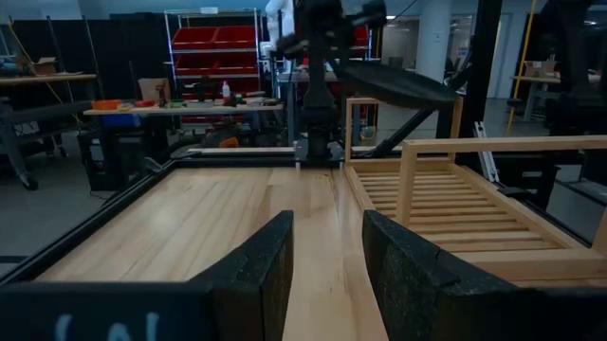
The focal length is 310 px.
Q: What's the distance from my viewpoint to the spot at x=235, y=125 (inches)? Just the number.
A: 112.5
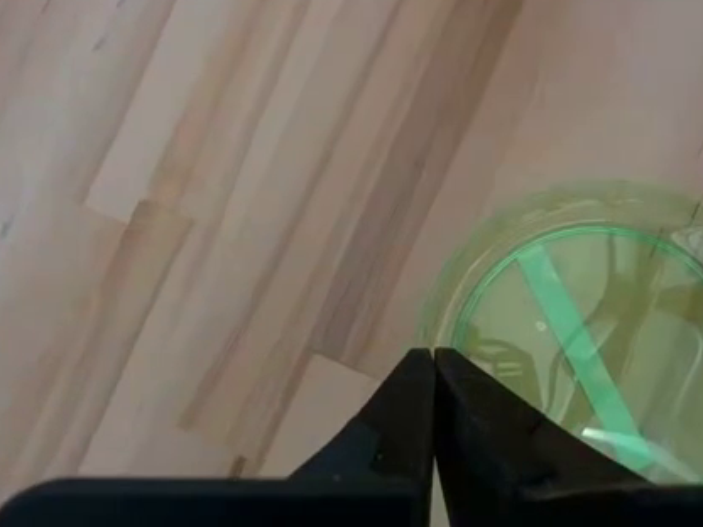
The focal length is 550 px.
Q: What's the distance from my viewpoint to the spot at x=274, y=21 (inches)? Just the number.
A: 9.9
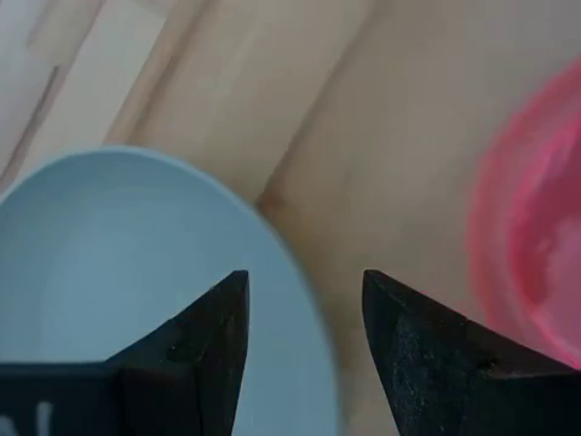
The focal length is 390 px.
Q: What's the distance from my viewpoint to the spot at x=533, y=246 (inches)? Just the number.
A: 6.4
